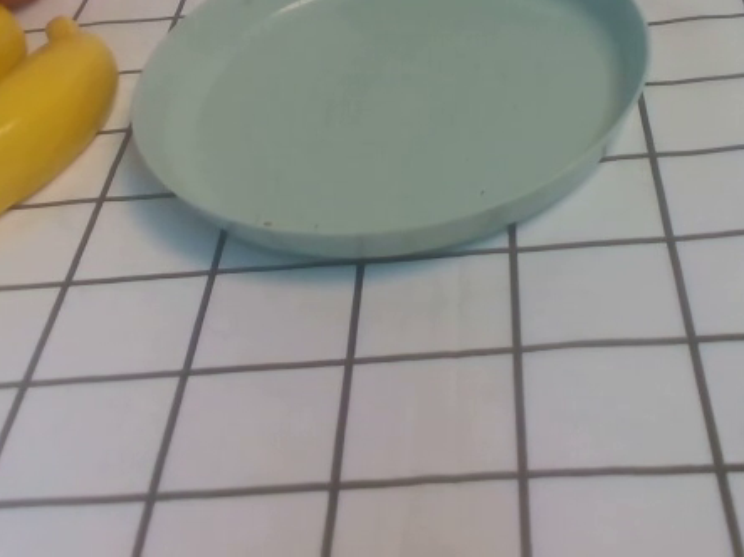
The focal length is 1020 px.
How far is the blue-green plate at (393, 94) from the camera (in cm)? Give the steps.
Physical size: about 18.6 cm
Edges: (137, 137), (647, 52)
Apparent size = sqrt((647 - 137)^2 + (137 - 52)^2) = 517 px
Depth = focal length * physical size / apparent size = 1020 * 18.6 / 517 = 36.7 cm
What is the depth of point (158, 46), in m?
0.40
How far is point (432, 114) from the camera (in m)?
0.37
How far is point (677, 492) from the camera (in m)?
0.25
